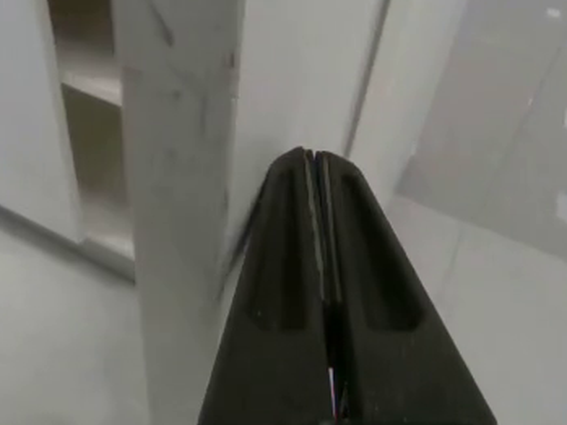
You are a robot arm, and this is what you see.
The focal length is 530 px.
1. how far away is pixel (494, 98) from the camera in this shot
999 mm
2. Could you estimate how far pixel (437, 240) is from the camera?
1219 mm
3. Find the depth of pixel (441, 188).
1151 mm
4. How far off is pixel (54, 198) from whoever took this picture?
805 mm
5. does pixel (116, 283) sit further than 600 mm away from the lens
Yes
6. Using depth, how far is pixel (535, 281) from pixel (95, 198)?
927 mm
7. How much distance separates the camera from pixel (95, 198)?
957 mm
